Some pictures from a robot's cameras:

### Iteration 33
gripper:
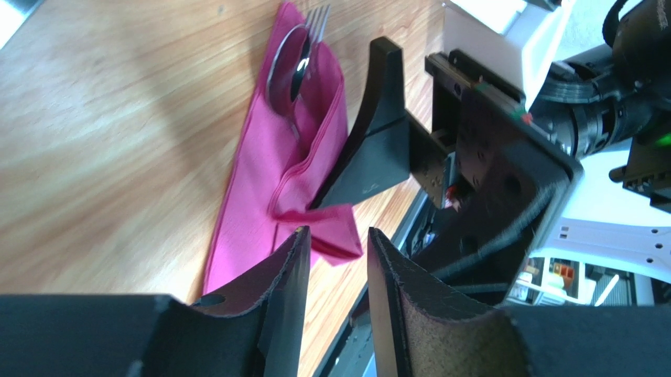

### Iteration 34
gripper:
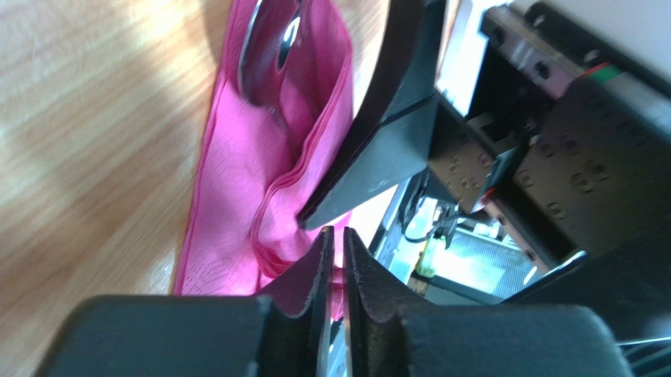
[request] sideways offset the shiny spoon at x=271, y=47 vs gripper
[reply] left 0.9 in
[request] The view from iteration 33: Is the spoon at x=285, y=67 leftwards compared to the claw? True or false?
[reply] true
